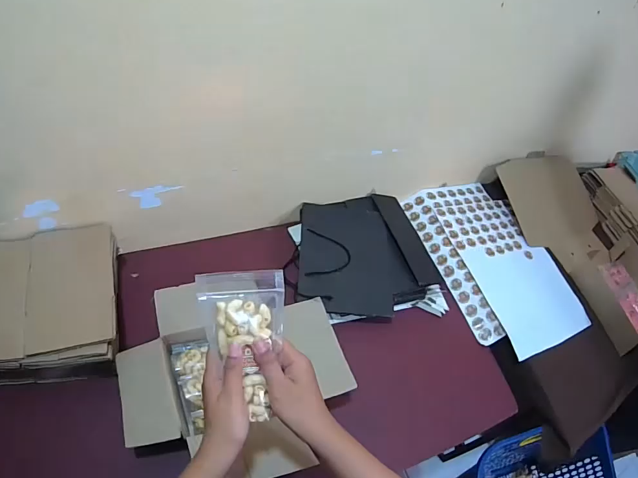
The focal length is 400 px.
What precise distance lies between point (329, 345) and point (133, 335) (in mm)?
421

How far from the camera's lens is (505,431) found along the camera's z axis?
1.153m

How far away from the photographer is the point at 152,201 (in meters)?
0.805

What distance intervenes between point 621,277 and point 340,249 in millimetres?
926

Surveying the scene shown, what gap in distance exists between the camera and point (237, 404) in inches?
14.87

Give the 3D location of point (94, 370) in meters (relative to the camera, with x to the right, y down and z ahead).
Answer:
(-0.399, 0.240, 0.603)

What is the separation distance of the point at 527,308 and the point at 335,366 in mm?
538

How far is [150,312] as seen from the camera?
32.01 inches

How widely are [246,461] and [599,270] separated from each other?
109.6cm

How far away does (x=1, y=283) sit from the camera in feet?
1.990

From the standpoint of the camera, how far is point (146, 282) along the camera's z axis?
2.787ft

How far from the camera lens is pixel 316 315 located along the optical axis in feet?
2.310

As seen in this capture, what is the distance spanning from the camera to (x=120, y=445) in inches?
22.71

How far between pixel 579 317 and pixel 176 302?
1.000m

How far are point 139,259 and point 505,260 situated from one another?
3.060ft

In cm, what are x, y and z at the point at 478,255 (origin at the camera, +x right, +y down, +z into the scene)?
(41.8, 4.5, 97.8)

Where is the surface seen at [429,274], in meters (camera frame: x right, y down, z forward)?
(0.265, 0.086, 0.923)

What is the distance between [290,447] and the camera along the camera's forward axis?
1.860ft
